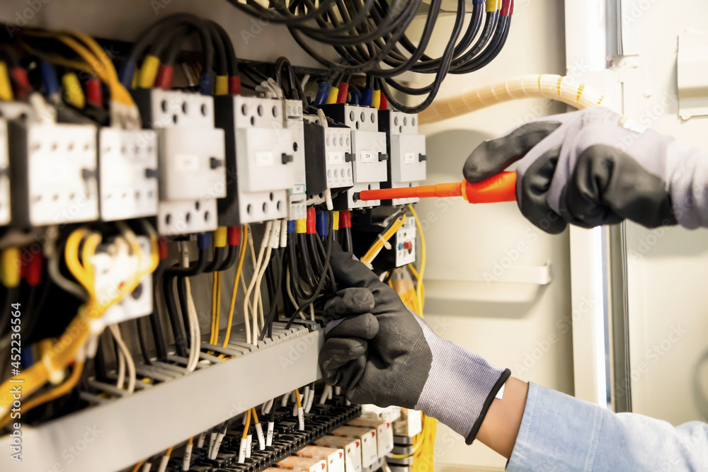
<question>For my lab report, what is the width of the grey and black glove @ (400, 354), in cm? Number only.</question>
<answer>9.8</answer>
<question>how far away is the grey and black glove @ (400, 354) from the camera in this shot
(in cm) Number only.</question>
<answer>73.3</answer>
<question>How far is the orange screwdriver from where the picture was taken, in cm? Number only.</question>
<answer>64.5</answer>
